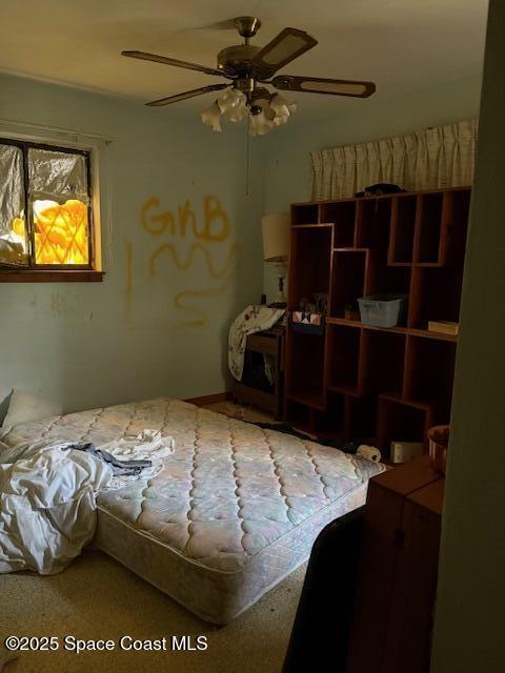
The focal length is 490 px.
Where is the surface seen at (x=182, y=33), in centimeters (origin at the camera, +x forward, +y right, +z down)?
(254, -36, -157)

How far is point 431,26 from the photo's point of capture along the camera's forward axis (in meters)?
2.42

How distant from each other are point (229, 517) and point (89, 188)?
9.08ft

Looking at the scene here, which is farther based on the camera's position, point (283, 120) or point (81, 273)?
point (81, 273)

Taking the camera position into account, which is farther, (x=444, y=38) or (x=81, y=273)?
(x=81, y=273)

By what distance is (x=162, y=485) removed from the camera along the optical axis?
2322mm

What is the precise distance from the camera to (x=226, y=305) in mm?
4543

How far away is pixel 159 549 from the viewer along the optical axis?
188 centimetres

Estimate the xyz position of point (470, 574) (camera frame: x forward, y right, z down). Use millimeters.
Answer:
(745, 331, 361)

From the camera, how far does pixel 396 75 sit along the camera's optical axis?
308cm

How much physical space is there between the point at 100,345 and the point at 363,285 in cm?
209

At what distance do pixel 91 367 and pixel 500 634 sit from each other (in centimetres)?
353

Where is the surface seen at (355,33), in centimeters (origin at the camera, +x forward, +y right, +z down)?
(251, 53, -155)

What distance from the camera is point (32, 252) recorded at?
3486 millimetres

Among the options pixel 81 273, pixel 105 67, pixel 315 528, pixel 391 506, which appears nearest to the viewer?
pixel 391 506

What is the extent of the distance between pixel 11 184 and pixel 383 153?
2.62 metres

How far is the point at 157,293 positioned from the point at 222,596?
280cm

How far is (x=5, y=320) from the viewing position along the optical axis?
340 cm

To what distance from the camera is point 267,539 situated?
6.23 feet

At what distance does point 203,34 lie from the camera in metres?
2.55

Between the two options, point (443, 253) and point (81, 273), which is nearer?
point (443, 253)

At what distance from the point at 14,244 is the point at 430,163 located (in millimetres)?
2897

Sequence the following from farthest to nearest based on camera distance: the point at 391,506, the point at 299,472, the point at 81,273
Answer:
the point at 81,273 > the point at 299,472 > the point at 391,506
